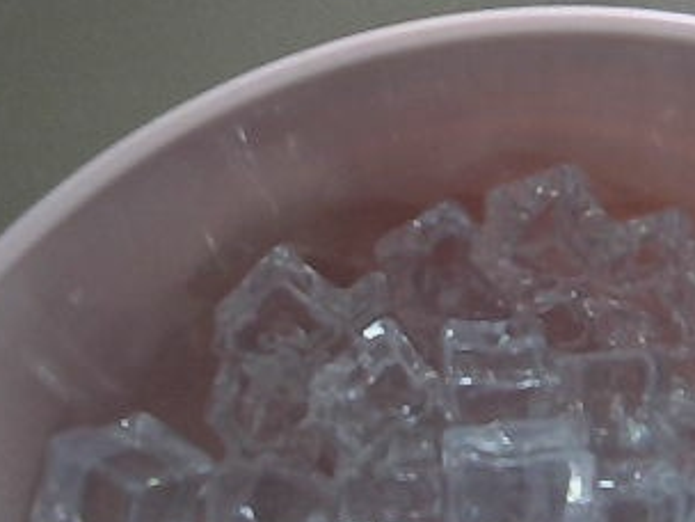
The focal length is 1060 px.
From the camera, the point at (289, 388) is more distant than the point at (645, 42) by 60 millimeters.
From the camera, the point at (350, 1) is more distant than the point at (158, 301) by 52 millimeters.
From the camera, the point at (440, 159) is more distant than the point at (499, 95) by 23 millimeters.
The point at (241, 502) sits 189 millimeters from the camera.
